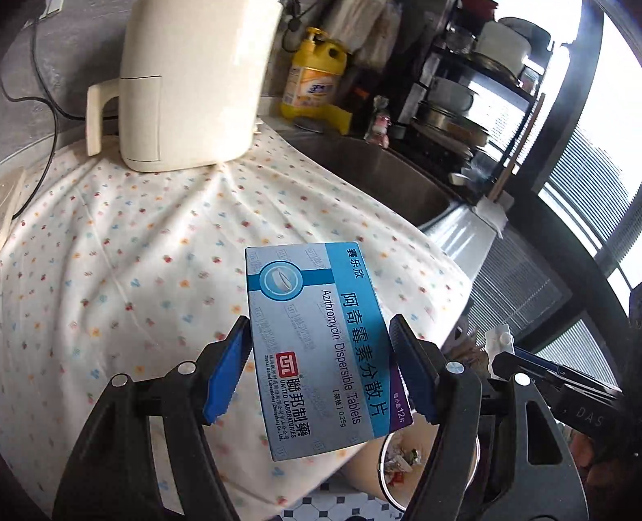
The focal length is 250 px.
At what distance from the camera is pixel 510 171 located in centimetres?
39.2

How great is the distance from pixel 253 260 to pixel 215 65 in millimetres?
244

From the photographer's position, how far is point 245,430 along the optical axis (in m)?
0.124

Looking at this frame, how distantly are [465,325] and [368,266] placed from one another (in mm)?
729

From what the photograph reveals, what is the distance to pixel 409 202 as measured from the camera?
1.891ft

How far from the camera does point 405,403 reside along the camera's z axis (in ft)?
0.304

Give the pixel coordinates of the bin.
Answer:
(391, 462)

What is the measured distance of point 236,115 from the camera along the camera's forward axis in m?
0.269

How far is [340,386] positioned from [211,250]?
0.558ft

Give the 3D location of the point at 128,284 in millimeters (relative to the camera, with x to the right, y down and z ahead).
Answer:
(-156, 20, 158)

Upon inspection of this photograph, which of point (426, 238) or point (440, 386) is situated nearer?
point (440, 386)

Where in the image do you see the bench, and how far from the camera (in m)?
[116,247], 0.177 m

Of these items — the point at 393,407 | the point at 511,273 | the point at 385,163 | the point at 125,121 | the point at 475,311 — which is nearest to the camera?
the point at 393,407

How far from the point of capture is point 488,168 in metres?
0.559

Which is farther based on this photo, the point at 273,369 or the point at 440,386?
the point at 273,369

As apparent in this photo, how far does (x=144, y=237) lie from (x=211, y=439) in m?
0.185

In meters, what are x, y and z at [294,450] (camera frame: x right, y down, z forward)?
(-0.010, 0.074, 0.076)

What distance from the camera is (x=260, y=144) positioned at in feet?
1.229

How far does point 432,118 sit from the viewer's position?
1.650 ft

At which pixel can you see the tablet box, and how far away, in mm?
(320,348), 102 mm
